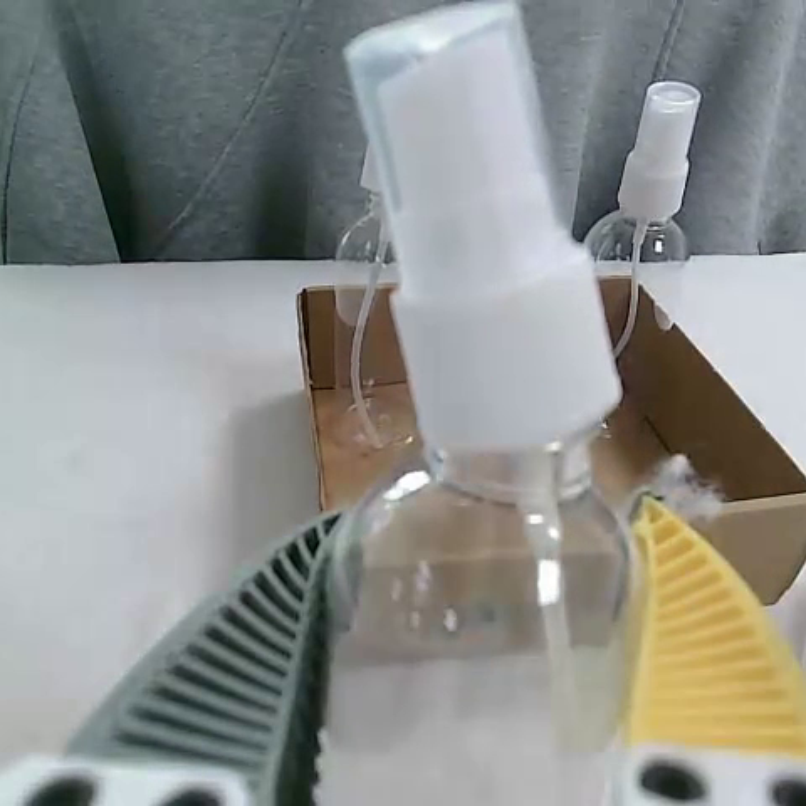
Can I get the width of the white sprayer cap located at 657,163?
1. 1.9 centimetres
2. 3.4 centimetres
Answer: 1
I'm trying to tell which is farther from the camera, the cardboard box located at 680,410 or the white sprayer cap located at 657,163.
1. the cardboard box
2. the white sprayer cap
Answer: 1
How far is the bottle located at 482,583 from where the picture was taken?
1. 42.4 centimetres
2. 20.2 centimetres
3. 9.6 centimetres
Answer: 3
